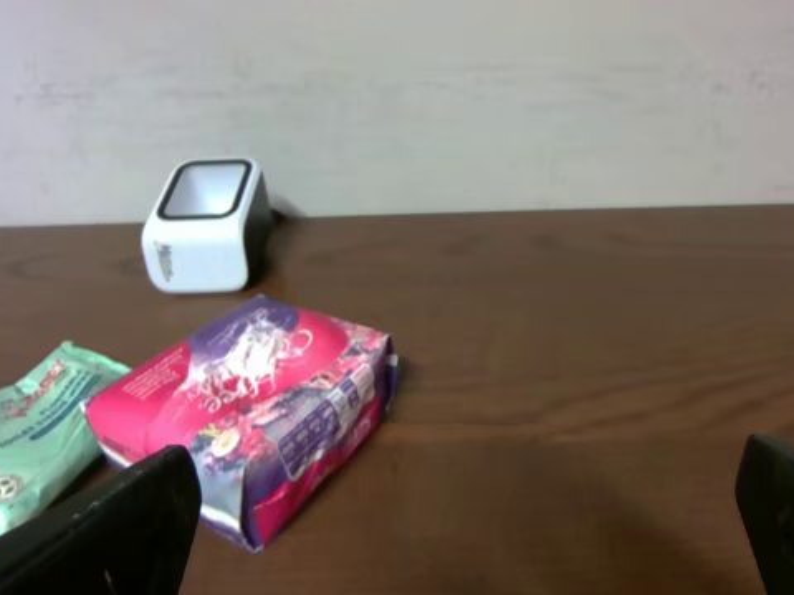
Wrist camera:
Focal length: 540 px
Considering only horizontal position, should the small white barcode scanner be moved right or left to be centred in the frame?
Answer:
right
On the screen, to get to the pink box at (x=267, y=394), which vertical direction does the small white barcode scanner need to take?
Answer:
down
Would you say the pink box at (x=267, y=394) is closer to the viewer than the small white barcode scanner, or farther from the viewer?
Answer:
closer
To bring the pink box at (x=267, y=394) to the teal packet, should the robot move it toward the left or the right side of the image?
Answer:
left
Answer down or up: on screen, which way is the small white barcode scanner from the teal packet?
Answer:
up
